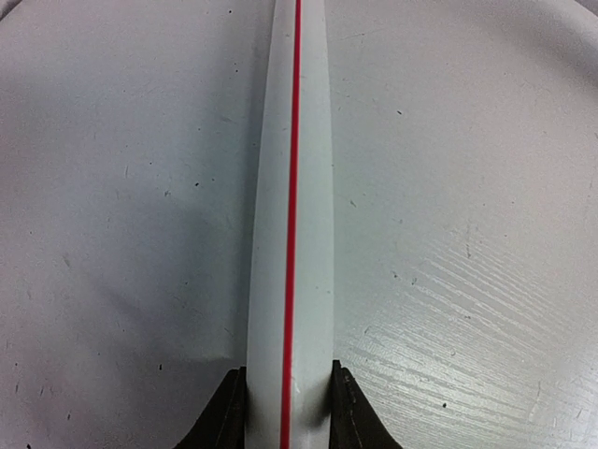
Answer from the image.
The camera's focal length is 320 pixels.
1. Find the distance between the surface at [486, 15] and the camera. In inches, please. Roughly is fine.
I'd say 6 in.
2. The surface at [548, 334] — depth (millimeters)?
The surface at [548, 334] sits about 94 mm away.
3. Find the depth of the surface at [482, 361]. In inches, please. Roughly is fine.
Looks like 4 in.
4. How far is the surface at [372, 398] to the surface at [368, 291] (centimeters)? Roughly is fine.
Around 4 cm, point to point.
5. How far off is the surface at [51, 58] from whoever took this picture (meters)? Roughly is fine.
About 0.17 m.
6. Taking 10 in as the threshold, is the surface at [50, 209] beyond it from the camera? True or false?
False.
